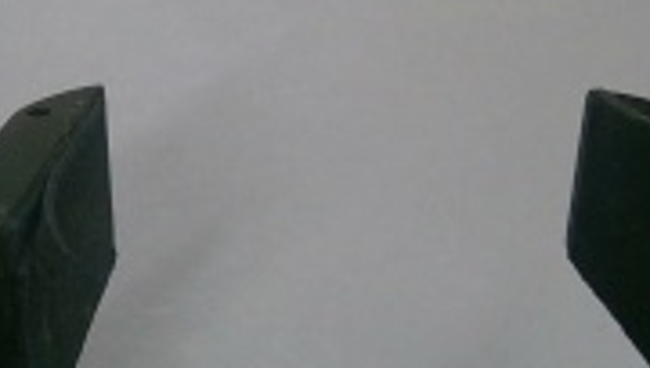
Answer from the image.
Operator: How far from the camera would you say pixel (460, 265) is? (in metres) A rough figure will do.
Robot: About 0.19 m.
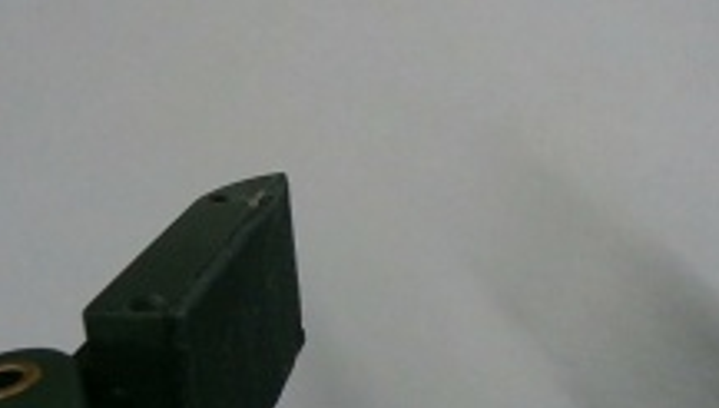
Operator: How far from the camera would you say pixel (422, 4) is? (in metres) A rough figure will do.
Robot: About 0.18 m.
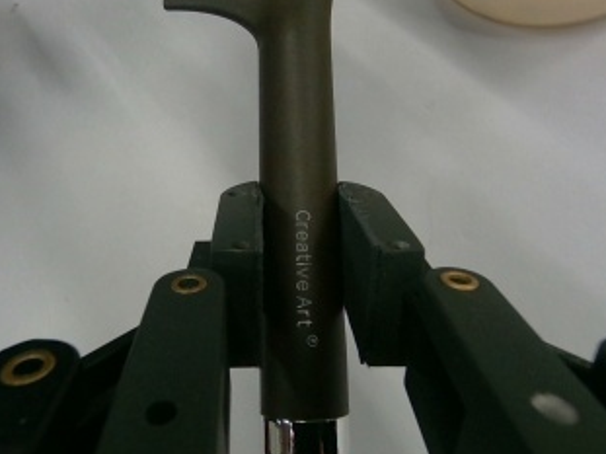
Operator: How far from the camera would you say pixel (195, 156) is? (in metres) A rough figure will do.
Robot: About 0.20 m.
